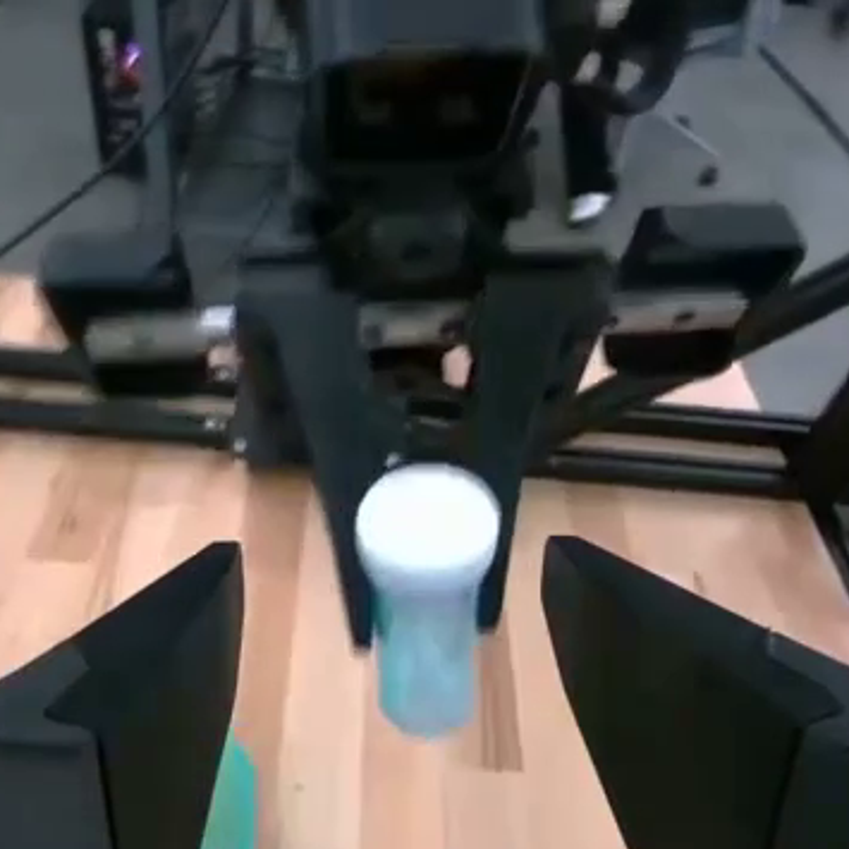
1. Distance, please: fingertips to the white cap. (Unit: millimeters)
Distance is 35mm.
